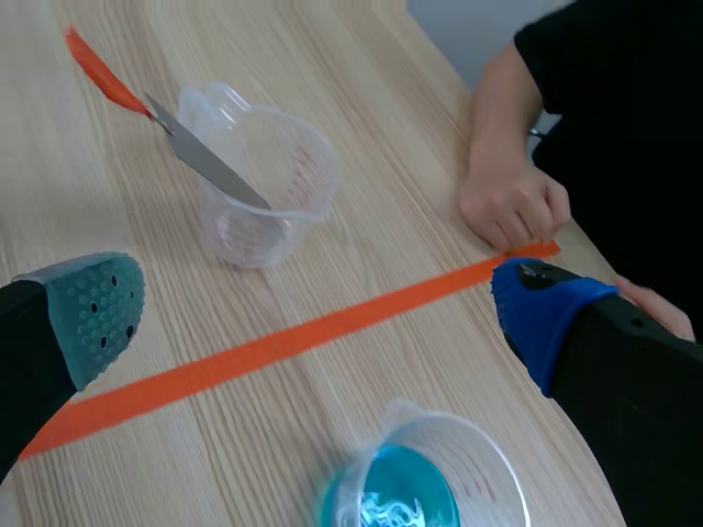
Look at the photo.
| the point at (82,316) z distance from camera | 8.9cm |
| further back: the point at (519,136) or the point at (58,123) | the point at (519,136) |
| distance the point at (36,242) to the point at (354,493) | 25.2cm |
